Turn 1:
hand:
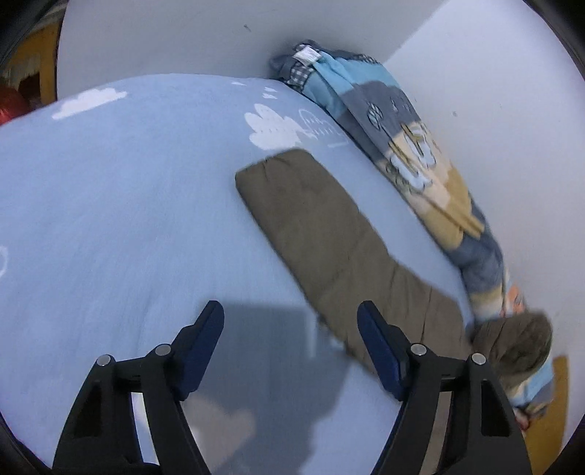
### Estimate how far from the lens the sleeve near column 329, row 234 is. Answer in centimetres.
23.6 cm

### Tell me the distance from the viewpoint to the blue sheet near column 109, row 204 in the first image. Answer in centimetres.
14.7 cm

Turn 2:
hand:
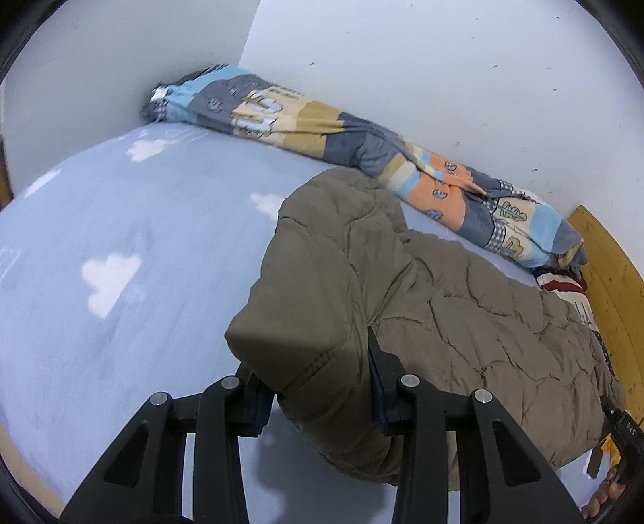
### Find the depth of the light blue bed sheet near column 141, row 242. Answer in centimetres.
27.7 cm

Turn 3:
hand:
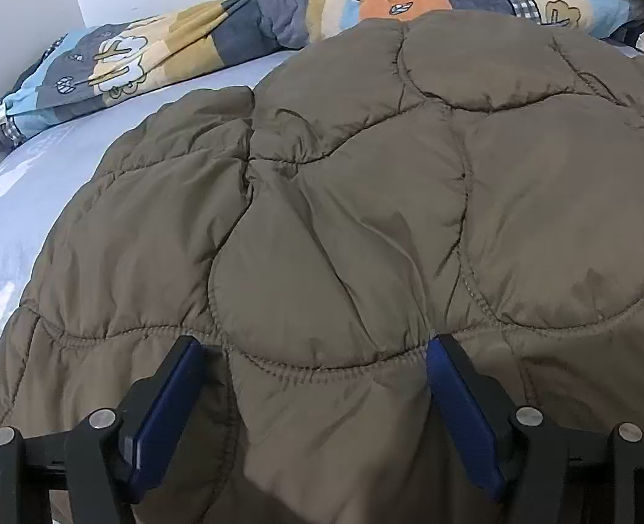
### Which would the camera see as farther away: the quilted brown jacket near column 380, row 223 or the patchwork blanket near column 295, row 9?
The patchwork blanket

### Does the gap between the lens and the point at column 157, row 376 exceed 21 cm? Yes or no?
No

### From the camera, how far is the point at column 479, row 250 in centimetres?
11.3 cm

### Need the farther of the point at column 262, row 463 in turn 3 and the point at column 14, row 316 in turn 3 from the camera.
The point at column 14, row 316 in turn 3

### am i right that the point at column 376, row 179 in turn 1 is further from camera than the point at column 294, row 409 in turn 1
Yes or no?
Yes

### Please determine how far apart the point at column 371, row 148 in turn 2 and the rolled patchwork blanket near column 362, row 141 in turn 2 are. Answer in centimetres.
3.0 cm

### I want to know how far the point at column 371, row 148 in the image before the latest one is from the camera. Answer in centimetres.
60.2 cm

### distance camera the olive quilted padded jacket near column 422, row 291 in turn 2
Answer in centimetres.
18.1 cm

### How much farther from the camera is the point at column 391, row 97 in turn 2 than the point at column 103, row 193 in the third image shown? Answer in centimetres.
66.7 cm

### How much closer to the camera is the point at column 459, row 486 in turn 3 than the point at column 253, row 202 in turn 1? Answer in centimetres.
13.1 cm

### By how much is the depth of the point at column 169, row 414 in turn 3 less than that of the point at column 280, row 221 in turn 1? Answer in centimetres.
13.4 cm

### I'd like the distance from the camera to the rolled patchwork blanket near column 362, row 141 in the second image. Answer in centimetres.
59.7 cm

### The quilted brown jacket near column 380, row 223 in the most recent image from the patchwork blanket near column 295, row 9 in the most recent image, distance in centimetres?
61.1 cm

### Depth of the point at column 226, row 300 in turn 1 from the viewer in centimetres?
17.4 cm

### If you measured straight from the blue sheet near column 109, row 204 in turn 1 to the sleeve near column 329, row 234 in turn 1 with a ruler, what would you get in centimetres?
22.0 cm

